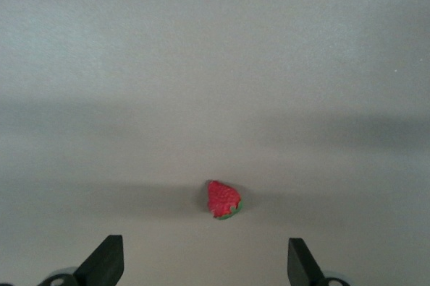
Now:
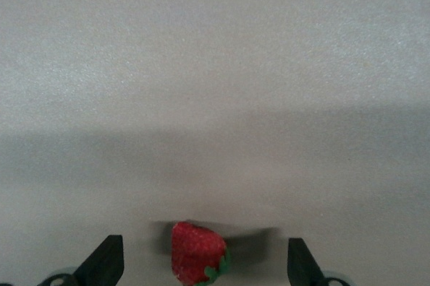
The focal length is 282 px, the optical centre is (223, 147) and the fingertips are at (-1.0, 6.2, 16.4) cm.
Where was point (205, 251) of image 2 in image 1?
[229, 198]
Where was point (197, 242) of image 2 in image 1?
[224, 192]
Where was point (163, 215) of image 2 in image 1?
[197, 175]
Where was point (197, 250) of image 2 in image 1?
[224, 197]
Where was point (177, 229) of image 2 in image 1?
[210, 185]
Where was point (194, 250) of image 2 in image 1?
[222, 197]
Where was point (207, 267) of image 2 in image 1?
[229, 207]
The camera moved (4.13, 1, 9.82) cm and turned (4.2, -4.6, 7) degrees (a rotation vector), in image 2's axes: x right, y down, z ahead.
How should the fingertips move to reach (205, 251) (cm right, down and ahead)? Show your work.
In image 1: (229, 198)
Lens distortion: small
Without the rotation = (229, 198) rotated by (-4.2, 4.6, -7) degrees = (260, 217)
Parallax in x = 260 − 205 = 55 px
Pixels from centre = 260 − 223 = 37 px
Depth = (focal length × move right − pixels from centre × move ahead) ÷ parallax = (282 × 4.13 − 37 × 9.82) ÷ 55 = (1164.66 − 363.34) ÷ 55 = 801.32 ÷ 55 = 14.6 cm
Right of the camera = (x − centre x) × depth ÷ focal length = (205 − 223) × 14.6 ÷ 282 = -0.9 cm
Down from the camera = (y − centre y) × depth ÷ focal length = (251 − 147) × 14.6 ÷ 282 = 5.4 cm
From the fingertips = (right, down, depth) − fingertips = (-0.9, 5.4, 14.6) − (-1.0, 6.2, 16.4) = (0.1, -0.8, -1.8) cm
Between the fingers? maybe
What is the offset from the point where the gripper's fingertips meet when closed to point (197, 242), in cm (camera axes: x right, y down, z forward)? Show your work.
In image 1: (224, 192)
Lens distortion: small
Without the rotation = (224, 192) rotated by (-4.2, 4.6, -7) degrees = (254, 212)
Parallax in x = 254 − 197 = 57 px
Pixels from centre = 254 − 223 = 31 px
Depth = (focal length × move right − pixels from centre × move ahead) ÷ parallax = (282 × 4.13 − 31 × 9.82) ÷ 57 = (1164.66 − 304.42) ÷ 57 = 860.24 ÷ 57 = 15.1 cm
Right of the camera = (x − centre x) × depth ÷ focal length = (197 − 223) × 15.1 ÷ 282 = -1.4 cm
Down from the camera = (y − centre y) × depth ÷ focal length = (242 − 147) × 15.1 ÷ 282 = 5.1 cm
From the fingertips = (right, down, depth) − fingertips = (-1.4, 5.1, 15.1) − (-1.0, 6.2, 16.4) = (-0.4, -1.1, -1.3) cm
Between the fingers? maybe
